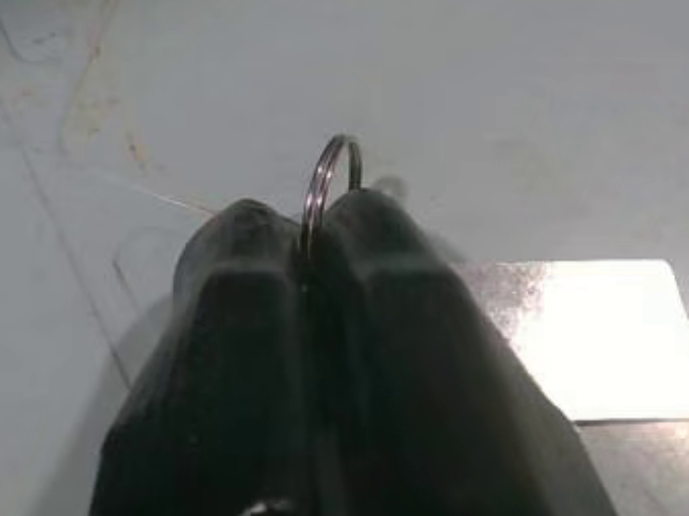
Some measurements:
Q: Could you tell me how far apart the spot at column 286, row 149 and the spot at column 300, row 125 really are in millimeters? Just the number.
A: 5
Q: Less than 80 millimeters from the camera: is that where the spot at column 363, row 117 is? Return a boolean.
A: False
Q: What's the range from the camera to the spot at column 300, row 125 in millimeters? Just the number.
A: 126
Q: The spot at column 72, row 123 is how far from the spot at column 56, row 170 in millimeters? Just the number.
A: 9
